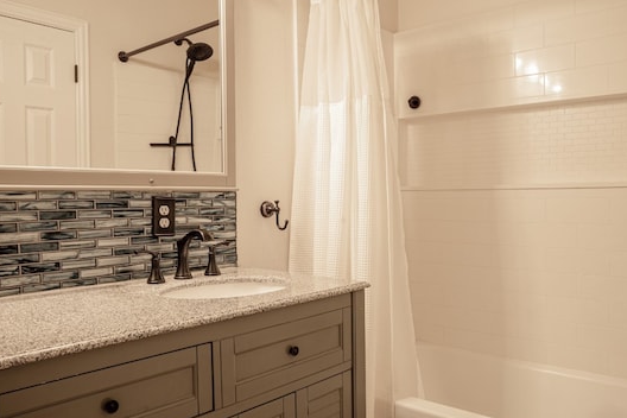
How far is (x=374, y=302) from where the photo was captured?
72.7 inches

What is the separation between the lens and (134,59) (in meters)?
1.65

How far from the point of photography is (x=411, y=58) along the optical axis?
110 inches

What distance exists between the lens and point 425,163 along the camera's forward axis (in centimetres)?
278

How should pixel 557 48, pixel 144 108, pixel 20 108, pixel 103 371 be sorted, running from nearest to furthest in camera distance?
pixel 103 371 < pixel 20 108 < pixel 144 108 < pixel 557 48

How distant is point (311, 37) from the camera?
2094 mm

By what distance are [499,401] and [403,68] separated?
5.92ft

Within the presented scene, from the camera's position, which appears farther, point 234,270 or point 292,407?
point 234,270

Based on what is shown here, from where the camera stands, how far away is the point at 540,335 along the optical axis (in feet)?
7.67

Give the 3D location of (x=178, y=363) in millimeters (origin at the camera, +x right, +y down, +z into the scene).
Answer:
(-288, 333, 1097)

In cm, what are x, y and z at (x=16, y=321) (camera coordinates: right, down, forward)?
(-63, 24, 111)

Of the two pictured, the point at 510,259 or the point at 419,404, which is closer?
the point at 419,404

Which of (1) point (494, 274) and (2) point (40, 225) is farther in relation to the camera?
(1) point (494, 274)

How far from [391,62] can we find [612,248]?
149 centimetres

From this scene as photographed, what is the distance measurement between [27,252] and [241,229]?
2.47 ft

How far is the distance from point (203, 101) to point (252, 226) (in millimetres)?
504

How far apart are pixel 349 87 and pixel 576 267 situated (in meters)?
1.31

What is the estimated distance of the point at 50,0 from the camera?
4.86 feet

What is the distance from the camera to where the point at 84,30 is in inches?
60.6

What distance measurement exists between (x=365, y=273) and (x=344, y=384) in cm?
46

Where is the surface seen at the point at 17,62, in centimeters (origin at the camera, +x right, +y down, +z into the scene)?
(-78, -39, 139)

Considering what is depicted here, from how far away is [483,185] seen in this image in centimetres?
252

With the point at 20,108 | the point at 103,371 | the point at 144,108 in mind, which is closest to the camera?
the point at 103,371
